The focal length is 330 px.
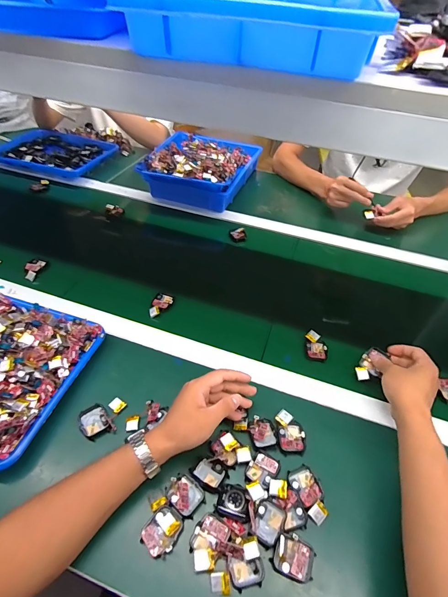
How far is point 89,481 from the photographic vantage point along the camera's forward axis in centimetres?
37.1

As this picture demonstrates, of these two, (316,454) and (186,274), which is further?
(186,274)

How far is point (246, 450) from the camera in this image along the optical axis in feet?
1.466

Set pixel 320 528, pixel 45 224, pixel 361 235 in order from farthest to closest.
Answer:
1. pixel 45 224
2. pixel 361 235
3. pixel 320 528

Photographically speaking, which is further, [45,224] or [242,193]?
[45,224]

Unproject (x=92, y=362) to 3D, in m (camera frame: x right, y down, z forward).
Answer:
(-0.209, 0.102, 0.524)

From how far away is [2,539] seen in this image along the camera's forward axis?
0.329 m

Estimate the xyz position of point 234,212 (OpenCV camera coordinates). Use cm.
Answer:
(2.8, -22.7, 86.9)

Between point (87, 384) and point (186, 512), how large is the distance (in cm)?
23.2

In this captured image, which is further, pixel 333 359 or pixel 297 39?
pixel 333 359

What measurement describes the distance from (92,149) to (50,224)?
59.0 centimetres

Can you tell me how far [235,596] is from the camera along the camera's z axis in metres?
0.355

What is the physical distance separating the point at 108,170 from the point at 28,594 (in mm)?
972

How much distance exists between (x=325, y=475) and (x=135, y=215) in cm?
112.5

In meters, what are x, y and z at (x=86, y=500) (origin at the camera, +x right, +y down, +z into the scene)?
(-0.150, 0.221, 0.362)

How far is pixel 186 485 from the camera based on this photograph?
16.54 inches

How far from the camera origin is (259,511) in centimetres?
40.5

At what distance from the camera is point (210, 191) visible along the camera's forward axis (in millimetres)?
814

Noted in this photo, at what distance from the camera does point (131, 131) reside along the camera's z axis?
3.360ft

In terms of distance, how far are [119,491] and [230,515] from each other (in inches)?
5.36

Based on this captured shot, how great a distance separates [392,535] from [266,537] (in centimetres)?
14.6

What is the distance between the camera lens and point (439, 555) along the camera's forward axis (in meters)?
0.317

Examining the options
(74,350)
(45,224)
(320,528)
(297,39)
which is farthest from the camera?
(45,224)
